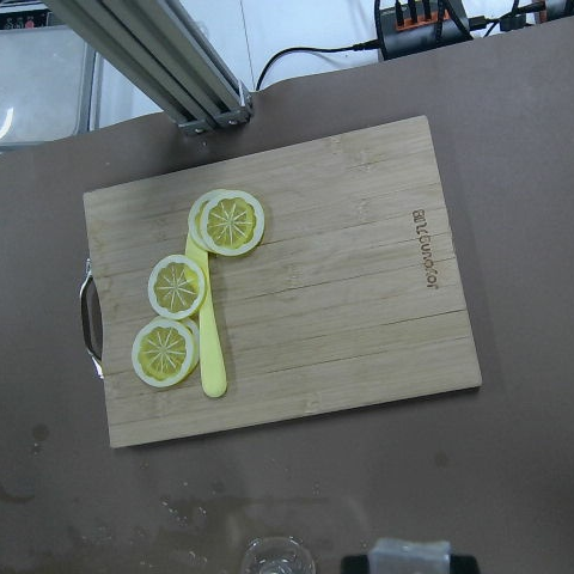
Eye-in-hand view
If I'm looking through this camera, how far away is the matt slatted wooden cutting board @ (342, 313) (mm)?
Around 474 millimetres.
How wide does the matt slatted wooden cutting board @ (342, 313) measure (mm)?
Around 321 millimetres.
